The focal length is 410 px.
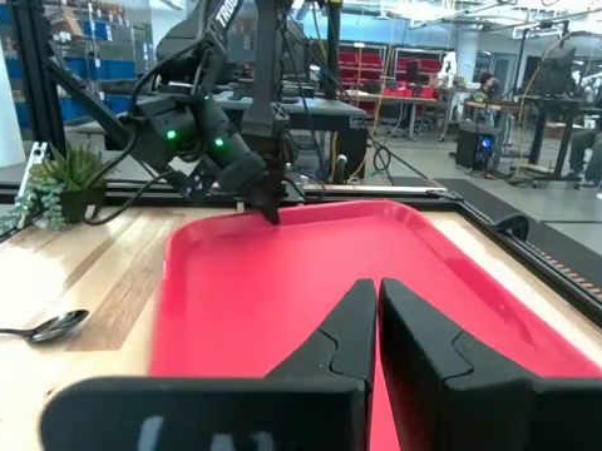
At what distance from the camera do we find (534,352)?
354 millimetres

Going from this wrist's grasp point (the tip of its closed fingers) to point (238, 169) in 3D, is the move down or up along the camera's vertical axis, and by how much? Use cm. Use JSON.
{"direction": "up", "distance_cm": 8.6}

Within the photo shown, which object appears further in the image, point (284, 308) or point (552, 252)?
point (552, 252)

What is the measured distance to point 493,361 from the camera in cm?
6.1

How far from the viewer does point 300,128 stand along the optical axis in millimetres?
1143

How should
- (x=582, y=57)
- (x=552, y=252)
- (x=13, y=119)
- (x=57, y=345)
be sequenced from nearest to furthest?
(x=57, y=345) < (x=552, y=252) < (x=13, y=119) < (x=582, y=57)

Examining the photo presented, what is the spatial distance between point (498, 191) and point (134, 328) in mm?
4319

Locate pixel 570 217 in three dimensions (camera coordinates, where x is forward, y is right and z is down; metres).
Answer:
(3.341, 2.343, -0.072)

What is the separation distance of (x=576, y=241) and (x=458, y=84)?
2.752 m

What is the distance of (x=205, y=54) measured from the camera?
0.509 m

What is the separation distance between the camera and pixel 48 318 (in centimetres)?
41.8

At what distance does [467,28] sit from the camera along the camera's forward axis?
4780 mm

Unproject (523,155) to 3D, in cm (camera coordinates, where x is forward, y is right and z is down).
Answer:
(460.9, 263.8, -82.6)

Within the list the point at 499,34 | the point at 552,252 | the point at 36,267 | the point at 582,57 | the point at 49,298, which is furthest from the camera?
the point at 499,34

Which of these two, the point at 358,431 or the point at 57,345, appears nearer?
the point at 358,431

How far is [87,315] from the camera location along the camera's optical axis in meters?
0.397

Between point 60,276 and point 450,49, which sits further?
point 450,49

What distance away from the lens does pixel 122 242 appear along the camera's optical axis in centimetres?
59.5

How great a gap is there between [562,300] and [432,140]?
527.8 cm

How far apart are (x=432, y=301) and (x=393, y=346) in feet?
1.219

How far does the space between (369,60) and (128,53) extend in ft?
8.789

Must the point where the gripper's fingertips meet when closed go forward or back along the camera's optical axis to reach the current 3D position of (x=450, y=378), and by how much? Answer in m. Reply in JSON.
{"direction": "back", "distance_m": 0.051}

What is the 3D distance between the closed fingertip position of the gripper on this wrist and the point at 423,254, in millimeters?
455

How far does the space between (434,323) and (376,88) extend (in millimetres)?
5248

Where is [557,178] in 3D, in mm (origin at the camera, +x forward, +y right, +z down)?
(4341, 2890, -532)

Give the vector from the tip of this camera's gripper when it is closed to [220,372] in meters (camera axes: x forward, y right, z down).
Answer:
(0.234, -0.086, 0.102)

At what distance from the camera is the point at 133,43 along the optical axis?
4537 millimetres
